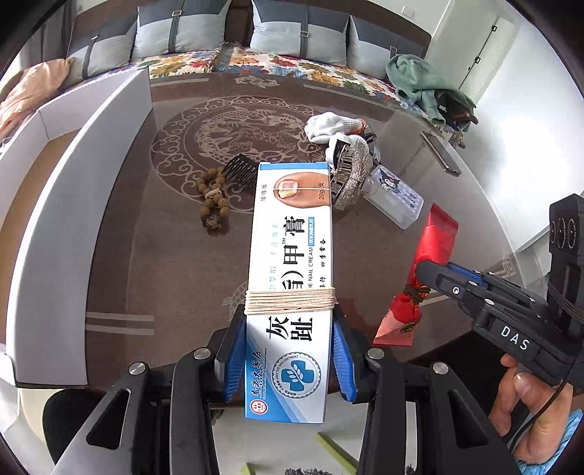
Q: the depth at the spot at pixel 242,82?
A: roughly 43.1 cm
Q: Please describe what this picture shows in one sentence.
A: A black gripper holds a tall white and blue box with a band wrapped around it above a dark brown table, on which several small items and a large white open container are placed, while a hand grips a black device at the right.
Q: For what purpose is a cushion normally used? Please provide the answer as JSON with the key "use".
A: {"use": "providing comfort and support when sitting or leaning"}
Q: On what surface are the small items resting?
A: A dark brown patterned table
